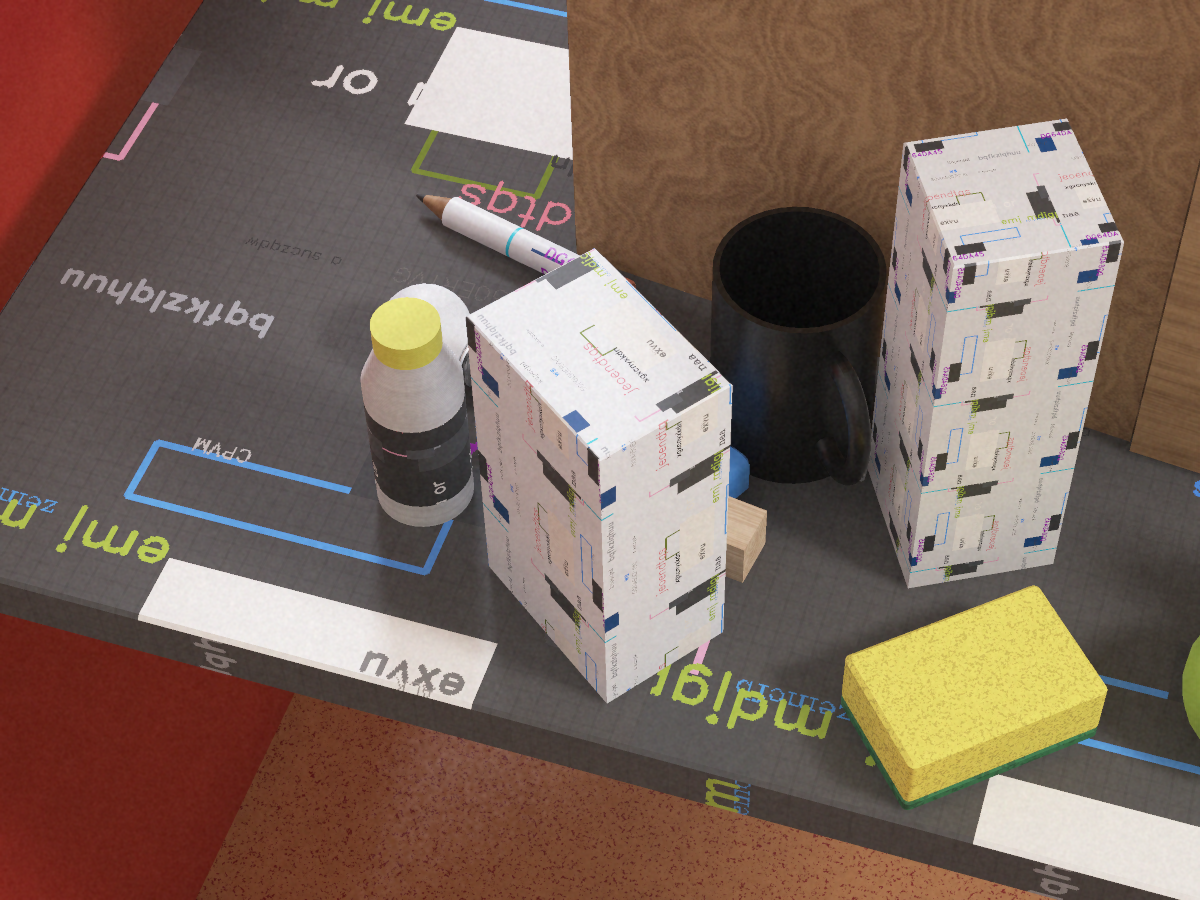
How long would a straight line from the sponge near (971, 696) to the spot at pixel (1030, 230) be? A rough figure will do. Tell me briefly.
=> About 20 cm, straight-line.
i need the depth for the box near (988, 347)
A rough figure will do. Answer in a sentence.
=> It's about 92 cm away.
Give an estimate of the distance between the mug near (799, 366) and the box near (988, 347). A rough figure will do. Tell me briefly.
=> Straight line: 12 cm.
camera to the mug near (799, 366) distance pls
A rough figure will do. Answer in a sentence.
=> I'd say 102 cm.
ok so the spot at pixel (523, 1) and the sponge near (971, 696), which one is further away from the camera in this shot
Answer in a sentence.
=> The spot at pixel (523, 1) is farther.
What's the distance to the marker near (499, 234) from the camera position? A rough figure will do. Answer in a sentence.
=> I'd say 117 cm.
